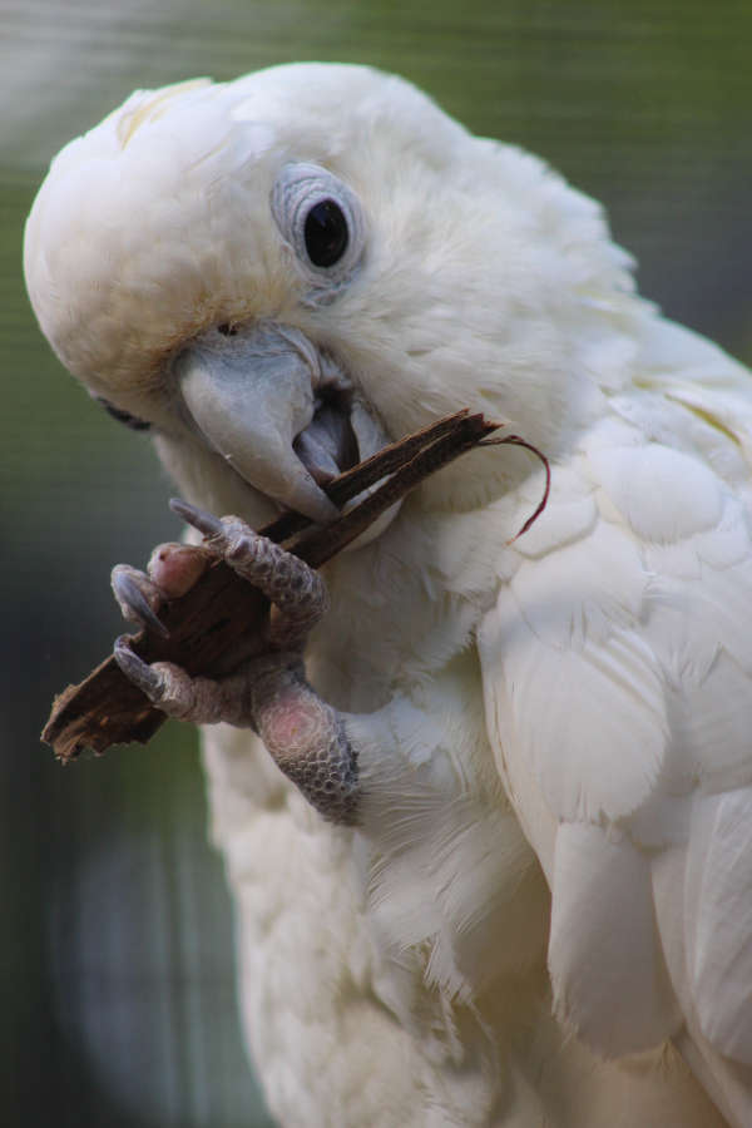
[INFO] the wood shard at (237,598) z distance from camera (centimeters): 25.3
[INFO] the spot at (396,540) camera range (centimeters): 27.0
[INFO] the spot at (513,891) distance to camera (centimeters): 26.2
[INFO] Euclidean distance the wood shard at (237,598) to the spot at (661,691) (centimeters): 6.3
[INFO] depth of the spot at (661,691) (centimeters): 24.7
